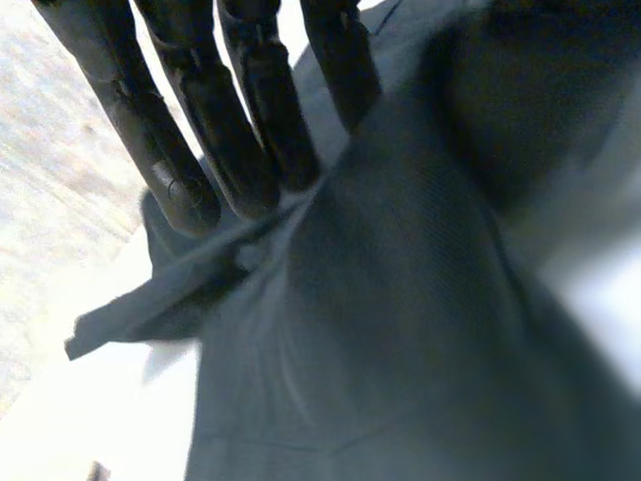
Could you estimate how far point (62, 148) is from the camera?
I'd estimate 68.3 cm.
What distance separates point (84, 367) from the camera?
Approximately 55.2 cm.
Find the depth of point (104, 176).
About 71.7 cm.
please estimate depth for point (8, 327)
It's 64.4 cm away.
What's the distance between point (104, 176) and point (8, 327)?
25.1 cm
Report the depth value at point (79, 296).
I'd estimate 69.7 cm.
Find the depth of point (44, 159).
66.8 cm, roughly.
